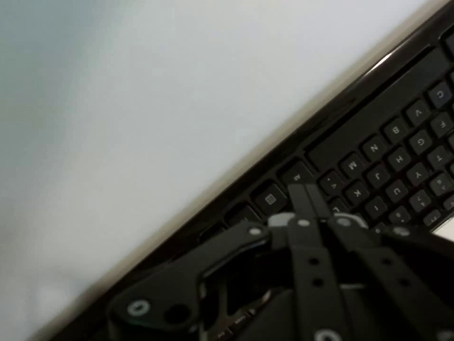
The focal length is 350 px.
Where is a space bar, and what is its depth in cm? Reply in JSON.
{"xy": [333, 146], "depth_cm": 24.0}
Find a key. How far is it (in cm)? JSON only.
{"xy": [417, 174], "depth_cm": 25.1}
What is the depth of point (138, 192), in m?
0.238
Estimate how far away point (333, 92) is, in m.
0.240
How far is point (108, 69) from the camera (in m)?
0.210
